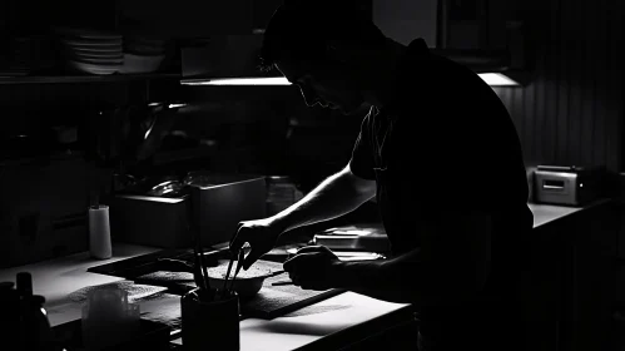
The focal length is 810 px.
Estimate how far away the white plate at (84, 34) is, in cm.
208.8
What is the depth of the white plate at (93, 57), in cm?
219.5
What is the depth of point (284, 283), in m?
2.071
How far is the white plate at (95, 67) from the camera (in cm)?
220.3
